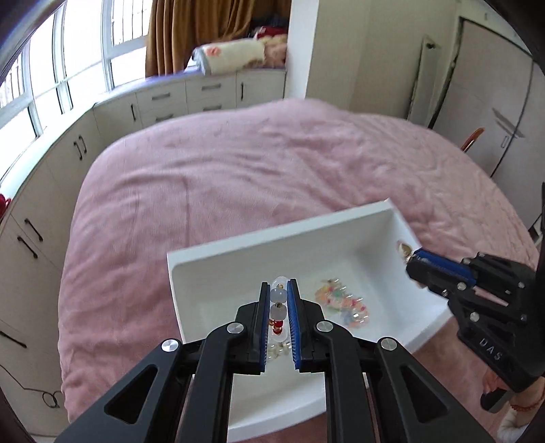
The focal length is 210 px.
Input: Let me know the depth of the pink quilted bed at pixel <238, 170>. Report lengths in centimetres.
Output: I'd say 42cm.
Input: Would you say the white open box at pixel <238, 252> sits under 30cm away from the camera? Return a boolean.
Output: true
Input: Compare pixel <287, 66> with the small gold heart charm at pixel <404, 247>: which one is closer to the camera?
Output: Going with the small gold heart charm at pixel <404, 247>.
